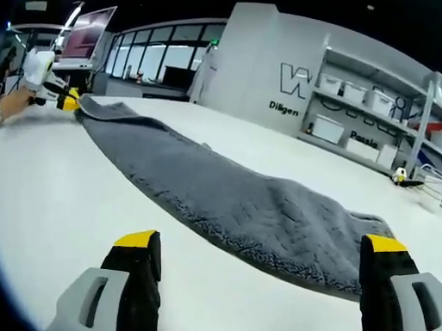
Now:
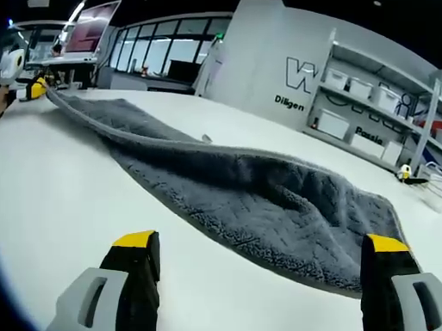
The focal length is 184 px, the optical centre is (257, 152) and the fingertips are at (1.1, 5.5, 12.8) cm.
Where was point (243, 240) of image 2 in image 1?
[245, 246]
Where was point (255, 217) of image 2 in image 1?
[257, 224]
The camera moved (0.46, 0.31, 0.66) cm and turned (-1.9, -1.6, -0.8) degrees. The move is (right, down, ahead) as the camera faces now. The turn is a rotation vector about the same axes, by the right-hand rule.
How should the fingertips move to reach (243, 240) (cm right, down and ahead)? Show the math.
In image 1: (245, 246)
Lens distortion: too large to triangulate
Depth by eye ~ 13.7 cm
Right of the camera ~ -1.1 cm
Down from the camera ~ 7.1 cm
From the fingertips = (right, down, depth) - fingertips = (-1.1, 7.1, 13.7) - (1.1, 5.5, 12.8) = (-2.2, 1.6, 0.9) cm
Between the fingers? maybe
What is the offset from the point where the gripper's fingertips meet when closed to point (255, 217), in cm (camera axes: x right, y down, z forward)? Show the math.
In image 1: (257, 224)
Lens distortion: small
With the camera's turn undone = (257, 224) rotated by (1.9, 1.6, 0.8) degrees = (261, 217)
Parallax in x = 261 - 255 = 6 px, too small to triangulate
Depth by eye ~ 17.1 cm
Right of the camera ~ -0.2 cm
Down from the camera ~ 6.3 cm
From the fingertips = (right, down, depth) - fingertips = (-0.2, 6.3, 17.1) - (1.1, 5.5, 12.8) = (-1.3, 0.8, 4.3) cm
Between the fingers? no
